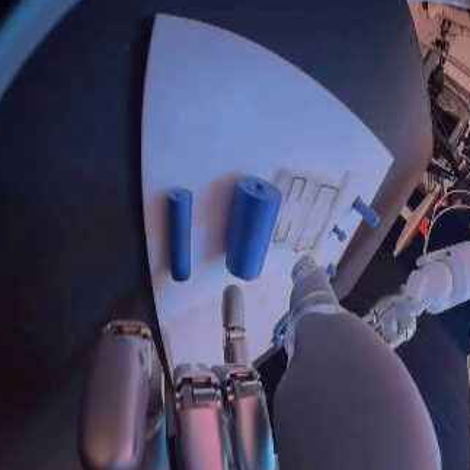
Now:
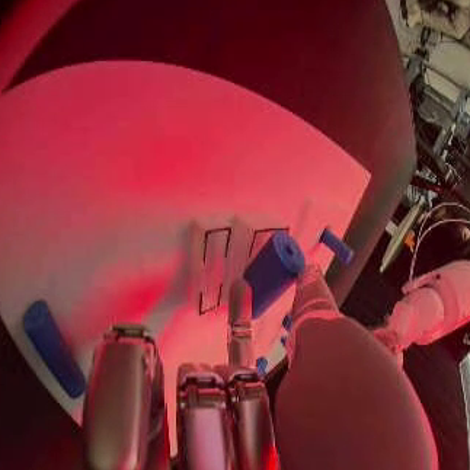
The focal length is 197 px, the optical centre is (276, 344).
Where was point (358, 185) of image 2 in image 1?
[382, 166]
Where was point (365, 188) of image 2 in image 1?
[388, 169]
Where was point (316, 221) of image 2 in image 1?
[352, 189]
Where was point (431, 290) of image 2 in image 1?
[443, 264]
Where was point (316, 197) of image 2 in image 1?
[354, 169]
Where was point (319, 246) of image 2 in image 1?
[351, 210]
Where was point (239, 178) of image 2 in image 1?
[311, 144]
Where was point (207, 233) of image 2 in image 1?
[293, 176]
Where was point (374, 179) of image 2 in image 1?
[396, 161]
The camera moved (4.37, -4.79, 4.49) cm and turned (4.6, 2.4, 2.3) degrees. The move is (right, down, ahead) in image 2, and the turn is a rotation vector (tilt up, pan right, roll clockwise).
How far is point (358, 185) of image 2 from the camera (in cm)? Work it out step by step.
Match in image 1: (382, 166)
Lens distortion: too large to triangulate
Estimated depth ≈ 23.7 cm
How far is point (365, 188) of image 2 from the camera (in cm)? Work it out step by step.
Match in image 1: (388, 169)
Lens distortion: too large to triangulate
Estimated depth ≈ 26.2 cm
